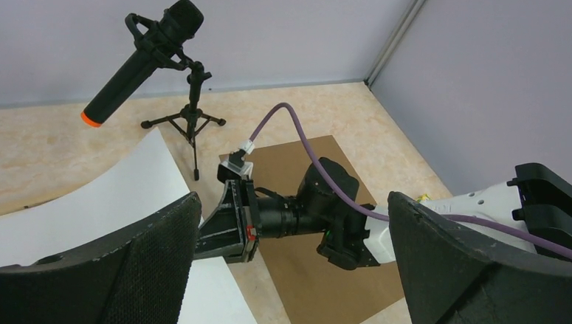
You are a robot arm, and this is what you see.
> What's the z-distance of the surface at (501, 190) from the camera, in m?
around 0.33 m
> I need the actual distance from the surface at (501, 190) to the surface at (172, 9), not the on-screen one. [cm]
around 46 cm
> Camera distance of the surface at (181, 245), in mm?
around 121 mm
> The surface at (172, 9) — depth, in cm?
around 43 cm
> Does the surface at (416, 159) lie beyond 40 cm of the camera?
yep
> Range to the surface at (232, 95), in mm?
around 808 mm
